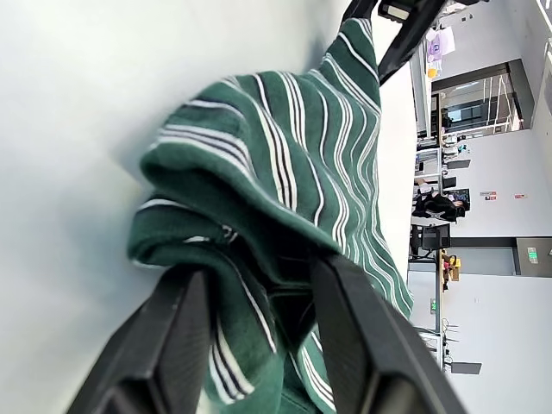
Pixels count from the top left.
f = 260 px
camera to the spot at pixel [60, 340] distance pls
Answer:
7.4 cm.
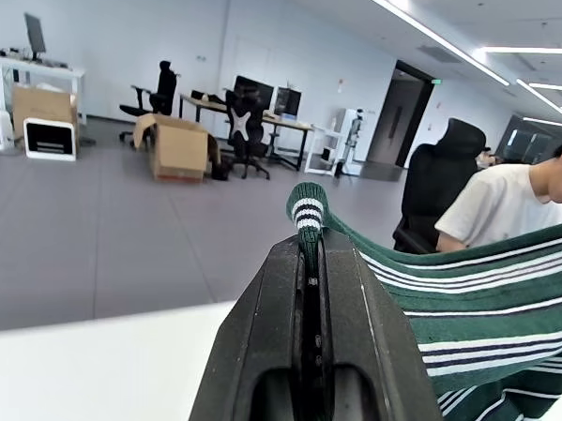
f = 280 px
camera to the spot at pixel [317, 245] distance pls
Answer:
8.3 cm.
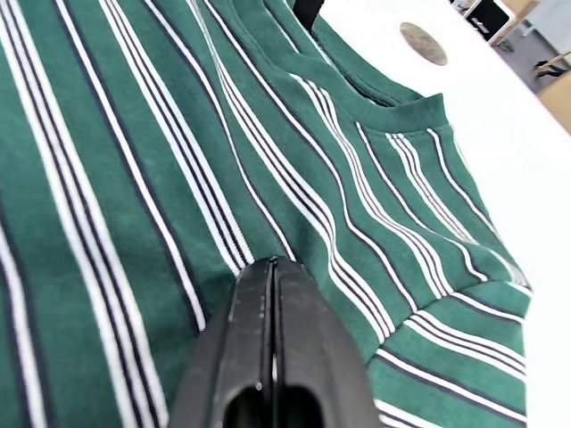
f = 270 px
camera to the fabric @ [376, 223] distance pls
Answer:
13.2 cm.
